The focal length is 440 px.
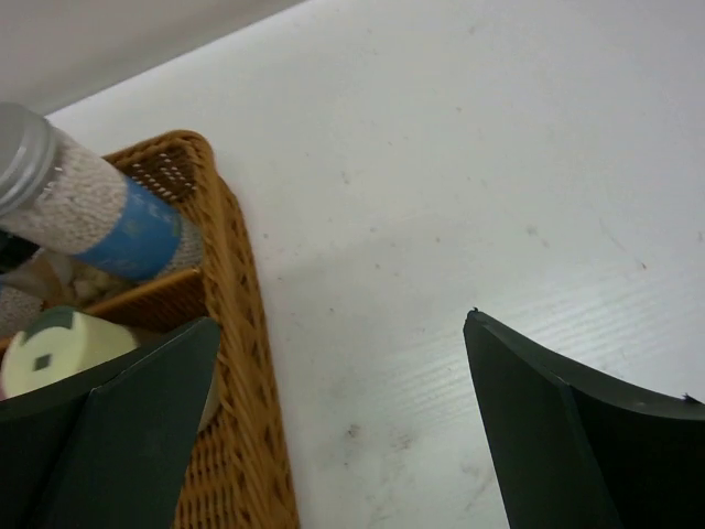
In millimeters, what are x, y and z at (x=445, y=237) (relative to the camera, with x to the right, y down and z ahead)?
(63, -21, 299)

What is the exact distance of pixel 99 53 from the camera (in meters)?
0.483

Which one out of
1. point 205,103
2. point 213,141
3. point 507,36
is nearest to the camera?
point 507,36

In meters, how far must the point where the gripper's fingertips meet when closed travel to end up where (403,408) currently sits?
0.132

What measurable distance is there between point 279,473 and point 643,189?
0.941ft

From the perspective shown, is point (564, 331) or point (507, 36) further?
point (507, 36)

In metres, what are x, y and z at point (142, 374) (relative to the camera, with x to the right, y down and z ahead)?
(-0.048, 0.024, 0.097)

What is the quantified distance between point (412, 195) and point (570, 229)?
109mm

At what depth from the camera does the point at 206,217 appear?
0.919 ft

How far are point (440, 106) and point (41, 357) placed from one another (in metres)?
0.313

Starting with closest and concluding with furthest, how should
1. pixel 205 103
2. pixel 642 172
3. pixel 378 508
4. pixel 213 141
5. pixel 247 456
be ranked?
pixel 247 456, pixel 378 508, pixel 642 172, pixel 213 141, pixel 205 103

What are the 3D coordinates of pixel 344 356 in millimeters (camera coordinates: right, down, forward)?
(-7, 57, 281)

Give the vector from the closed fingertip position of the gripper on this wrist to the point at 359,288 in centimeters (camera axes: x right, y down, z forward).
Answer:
(0.9, -0.6, 15.0)

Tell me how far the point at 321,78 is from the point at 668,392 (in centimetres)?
35.6

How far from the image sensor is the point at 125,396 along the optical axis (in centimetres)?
9.0

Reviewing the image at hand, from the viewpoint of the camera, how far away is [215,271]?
257mm

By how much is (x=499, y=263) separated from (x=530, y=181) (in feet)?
0.221

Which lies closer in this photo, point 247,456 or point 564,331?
point 247,456

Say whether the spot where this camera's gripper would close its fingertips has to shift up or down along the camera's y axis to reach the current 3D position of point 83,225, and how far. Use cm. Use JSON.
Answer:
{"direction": "up", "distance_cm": 4.2}

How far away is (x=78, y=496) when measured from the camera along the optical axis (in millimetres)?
75

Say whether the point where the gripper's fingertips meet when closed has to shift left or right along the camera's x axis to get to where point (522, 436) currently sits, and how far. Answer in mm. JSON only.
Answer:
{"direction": "right", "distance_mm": 43}

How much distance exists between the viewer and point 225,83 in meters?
0.432

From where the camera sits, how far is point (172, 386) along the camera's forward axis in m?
0.112

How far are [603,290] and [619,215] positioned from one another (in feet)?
0.177

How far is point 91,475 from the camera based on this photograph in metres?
0.078

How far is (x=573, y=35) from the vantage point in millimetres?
347
